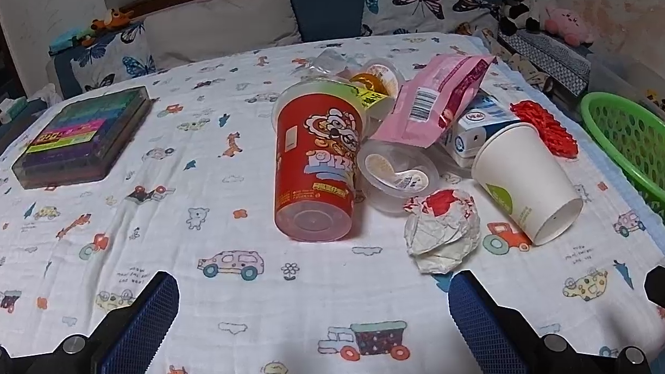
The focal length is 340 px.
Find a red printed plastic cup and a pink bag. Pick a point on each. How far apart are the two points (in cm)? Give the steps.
Red printed plastic cup: at (318, 118), depth ~ 25.9 cm
Pink bag: at (439, 93), depth ~ 25.5 cm
Offset in the image plane ~ 10.2 cm
Depth offset = 25.9 - 25.5 = 0.4 cm
Total distance = sqrt(offset in the image plane**2 + depth offset**2) = sqrt(10.2**2 + 0.4**2) = 10.2 cm
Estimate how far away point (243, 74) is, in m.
0.561
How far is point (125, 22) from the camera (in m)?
1.263
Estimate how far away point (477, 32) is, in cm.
111.5
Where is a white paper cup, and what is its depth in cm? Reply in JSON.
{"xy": [515, 167], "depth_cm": 22.3}
